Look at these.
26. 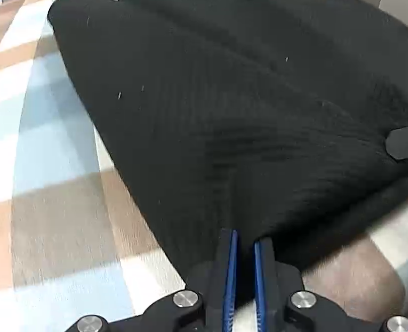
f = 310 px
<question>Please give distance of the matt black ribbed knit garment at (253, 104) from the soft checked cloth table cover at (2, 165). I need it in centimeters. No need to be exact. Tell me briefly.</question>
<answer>roughly 20 cm</answer>
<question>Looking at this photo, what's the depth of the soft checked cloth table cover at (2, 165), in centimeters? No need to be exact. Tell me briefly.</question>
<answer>About 21 cm.</answer>
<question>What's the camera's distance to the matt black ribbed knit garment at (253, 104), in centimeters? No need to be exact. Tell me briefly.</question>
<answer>20 cm or so.</answer>
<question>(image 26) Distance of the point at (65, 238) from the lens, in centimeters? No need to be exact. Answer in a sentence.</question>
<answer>It's 17 cm away.</answer>
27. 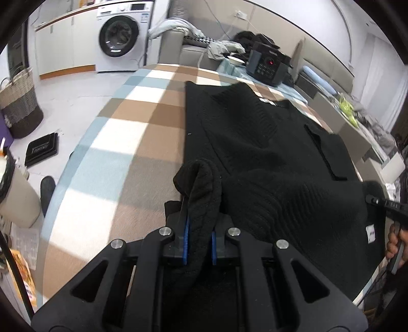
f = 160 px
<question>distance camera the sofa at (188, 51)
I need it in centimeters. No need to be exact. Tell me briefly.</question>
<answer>Somewhere near 129 cm.</answer>
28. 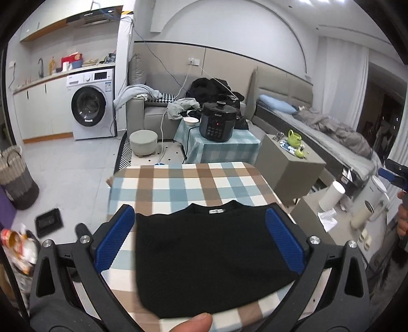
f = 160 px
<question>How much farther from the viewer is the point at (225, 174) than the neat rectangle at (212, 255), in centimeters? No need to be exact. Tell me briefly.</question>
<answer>37 cm behind.</answer>
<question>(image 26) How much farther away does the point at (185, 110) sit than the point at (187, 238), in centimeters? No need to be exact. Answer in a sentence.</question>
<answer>I'd say 3 cm.</answer>
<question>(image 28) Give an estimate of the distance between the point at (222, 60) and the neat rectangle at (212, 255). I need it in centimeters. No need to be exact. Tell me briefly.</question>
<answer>Roughly 281 cm.</answer>
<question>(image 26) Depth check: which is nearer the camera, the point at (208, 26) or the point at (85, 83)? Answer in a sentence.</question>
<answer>The nearer one is the point at (85, 83).</answer>
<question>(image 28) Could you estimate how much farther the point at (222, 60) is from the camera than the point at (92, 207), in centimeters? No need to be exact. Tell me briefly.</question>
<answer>130 cm behind.</answer>
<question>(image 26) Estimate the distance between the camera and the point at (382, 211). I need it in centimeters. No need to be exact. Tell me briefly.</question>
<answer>Maybe 17 cm.</answer>
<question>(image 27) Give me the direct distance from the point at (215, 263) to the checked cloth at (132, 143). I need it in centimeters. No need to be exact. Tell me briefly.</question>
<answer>About 17 cm.</answer>
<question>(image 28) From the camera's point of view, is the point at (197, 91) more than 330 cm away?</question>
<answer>No</answer>
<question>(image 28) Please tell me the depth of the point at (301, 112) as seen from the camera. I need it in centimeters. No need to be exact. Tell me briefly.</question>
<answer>Somewhere near 222 cm.</answer>
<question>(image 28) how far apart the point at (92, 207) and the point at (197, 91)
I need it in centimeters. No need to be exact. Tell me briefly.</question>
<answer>About 188 cm.</answer>
